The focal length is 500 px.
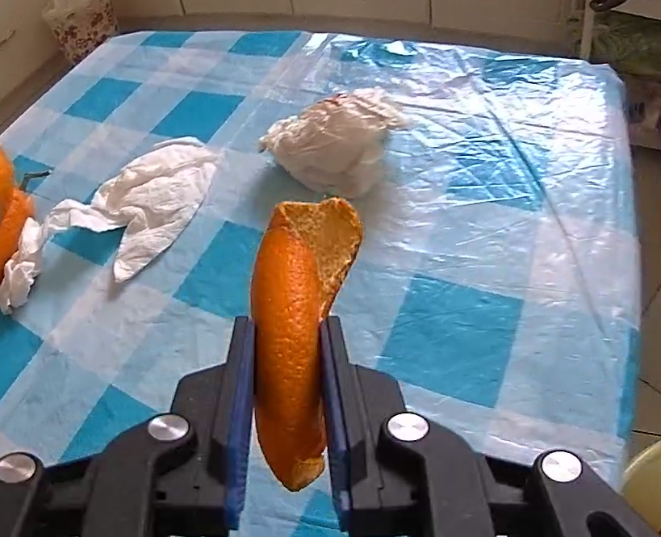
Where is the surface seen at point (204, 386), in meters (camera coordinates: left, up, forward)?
(0.025, -0.024, 0.096)

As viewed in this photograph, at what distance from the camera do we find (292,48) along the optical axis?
386 millimetres

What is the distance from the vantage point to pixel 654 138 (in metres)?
0.782

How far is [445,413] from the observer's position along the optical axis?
0.651ft

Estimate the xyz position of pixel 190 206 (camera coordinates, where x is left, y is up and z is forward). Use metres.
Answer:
(0.083, 0.036, 0.286)

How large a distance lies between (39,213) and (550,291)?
32.2cm

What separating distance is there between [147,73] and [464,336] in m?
0.353

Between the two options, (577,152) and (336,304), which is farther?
(577,152)

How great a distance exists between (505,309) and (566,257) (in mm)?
46

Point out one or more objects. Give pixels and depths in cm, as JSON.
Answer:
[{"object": "long peel", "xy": [292, 317], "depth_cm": 11.9}]

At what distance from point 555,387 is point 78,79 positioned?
0.468 m

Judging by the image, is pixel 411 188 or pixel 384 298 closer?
pixel 384 298

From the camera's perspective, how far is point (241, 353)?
106 mm

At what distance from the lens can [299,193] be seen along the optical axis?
0.941 ft

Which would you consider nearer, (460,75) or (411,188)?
(411,188)

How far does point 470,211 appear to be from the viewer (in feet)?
0.856

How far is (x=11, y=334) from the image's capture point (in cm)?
24.3

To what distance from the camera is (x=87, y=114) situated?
373mm
